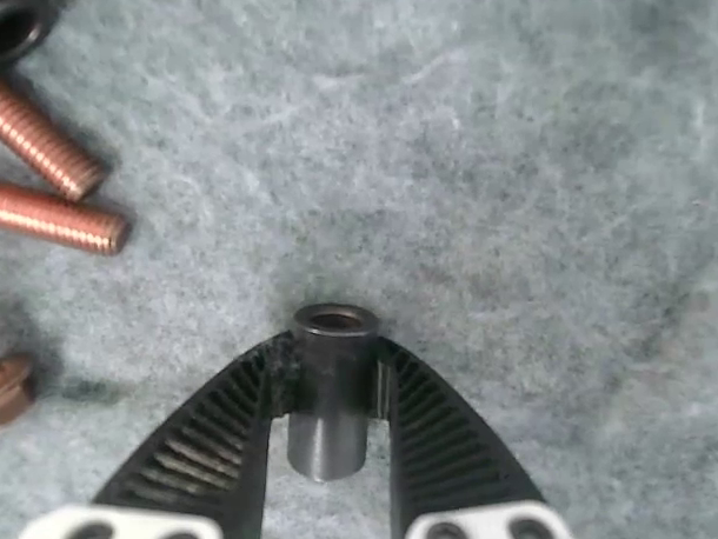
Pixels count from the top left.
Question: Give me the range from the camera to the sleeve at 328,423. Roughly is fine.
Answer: 11cm.

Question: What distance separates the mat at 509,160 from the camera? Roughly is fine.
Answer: 11cm.

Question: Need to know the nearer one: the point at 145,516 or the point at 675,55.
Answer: The point at 145,516.

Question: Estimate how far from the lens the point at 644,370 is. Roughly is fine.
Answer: 12cm.

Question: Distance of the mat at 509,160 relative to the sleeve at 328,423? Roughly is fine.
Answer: 7cm.

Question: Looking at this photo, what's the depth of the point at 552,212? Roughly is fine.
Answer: 12cm.

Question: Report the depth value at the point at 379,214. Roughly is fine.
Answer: 12cm.

